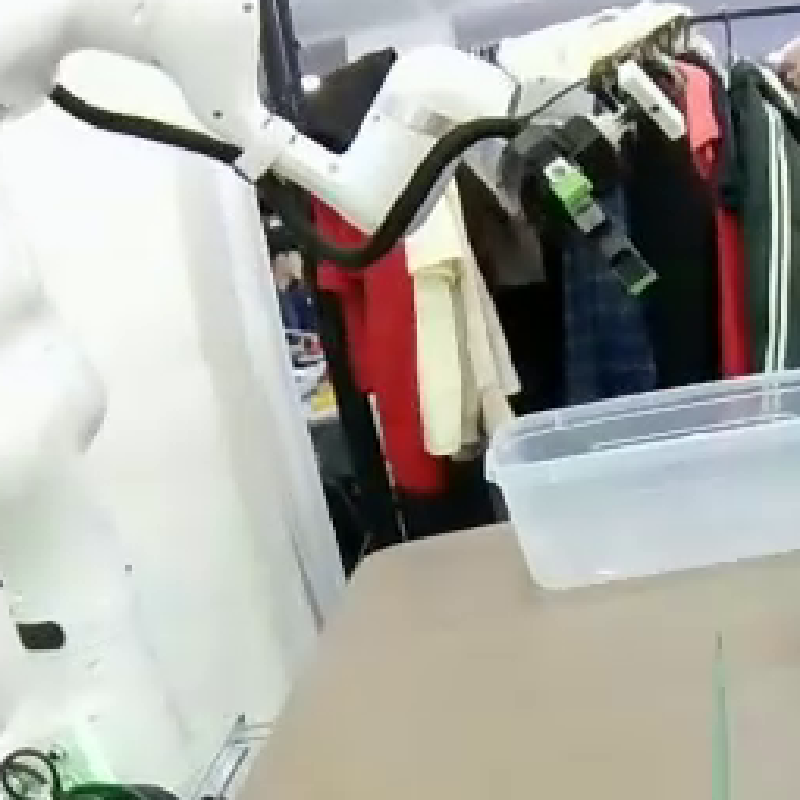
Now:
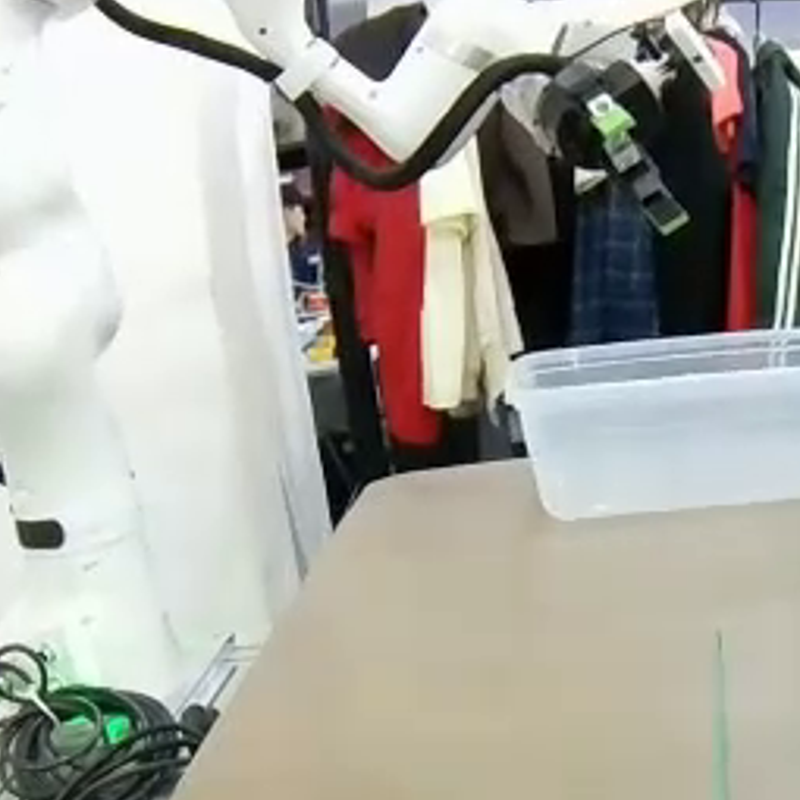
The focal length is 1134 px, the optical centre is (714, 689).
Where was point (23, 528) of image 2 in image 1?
[23, 630]
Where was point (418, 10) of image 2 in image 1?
[388, 57]
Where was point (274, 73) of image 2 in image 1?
[233, 155]
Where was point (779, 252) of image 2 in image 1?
[767, 277]
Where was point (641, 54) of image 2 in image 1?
[598, 108]
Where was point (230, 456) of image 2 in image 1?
[235, 517]
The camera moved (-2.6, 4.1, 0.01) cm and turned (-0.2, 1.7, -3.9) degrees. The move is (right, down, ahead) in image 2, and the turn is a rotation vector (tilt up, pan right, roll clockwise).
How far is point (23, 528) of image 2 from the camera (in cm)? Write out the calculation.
Match in image 1: (23, 630)
Lens distortion: too large to triangulate
Depth: about 80.5 cm
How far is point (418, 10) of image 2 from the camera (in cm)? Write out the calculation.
Match in image 1: (388, 57)
Lens distortion: too large to triangulate
Depth: about 184.7 cm
